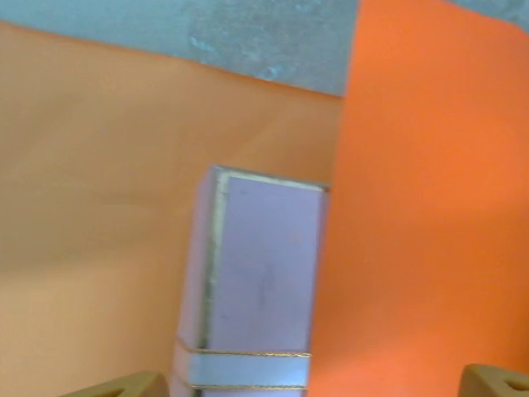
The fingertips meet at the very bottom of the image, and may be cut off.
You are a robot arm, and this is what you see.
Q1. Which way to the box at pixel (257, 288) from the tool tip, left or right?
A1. left

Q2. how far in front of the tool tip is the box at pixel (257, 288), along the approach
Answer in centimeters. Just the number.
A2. 3

